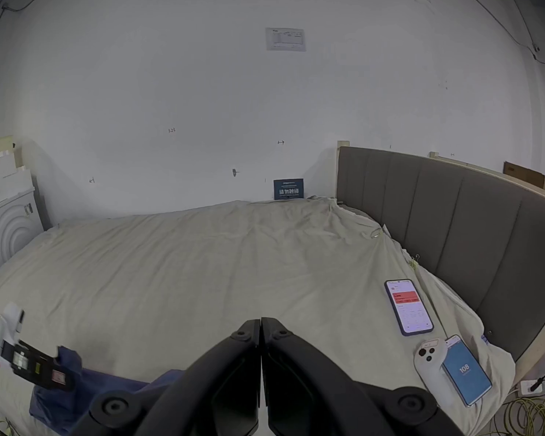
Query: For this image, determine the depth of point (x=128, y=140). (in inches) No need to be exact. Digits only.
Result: 39
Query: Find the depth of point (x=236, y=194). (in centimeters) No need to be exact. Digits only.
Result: 119
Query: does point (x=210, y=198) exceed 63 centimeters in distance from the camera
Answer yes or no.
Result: yes
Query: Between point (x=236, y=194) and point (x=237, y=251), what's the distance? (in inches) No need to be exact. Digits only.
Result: 24
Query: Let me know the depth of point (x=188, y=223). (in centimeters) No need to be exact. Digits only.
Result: 89
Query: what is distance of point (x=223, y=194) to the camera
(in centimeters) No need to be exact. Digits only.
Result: 118
